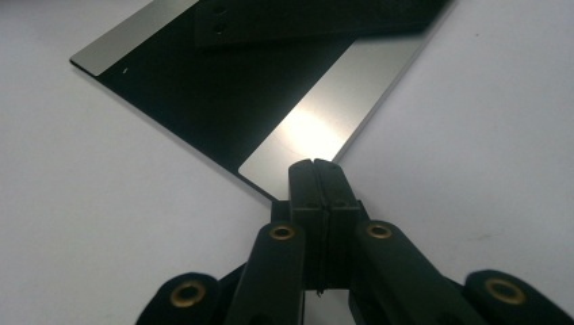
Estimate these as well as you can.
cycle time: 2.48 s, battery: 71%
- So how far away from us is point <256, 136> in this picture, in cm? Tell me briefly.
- Depth: 13.1 cm.
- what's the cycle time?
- the cycle time is 2.48 s.
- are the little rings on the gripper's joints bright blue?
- no, they're brass coloured
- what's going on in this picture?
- a dark gripper with its fingers together is over a pale surface, right by a flat black and silver object with another dark piece above it.
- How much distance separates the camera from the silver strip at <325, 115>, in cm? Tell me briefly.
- Around 13.3 cm.
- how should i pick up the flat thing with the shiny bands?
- grip it gently by its edges so you don't scratch or smudge the shiny parts.
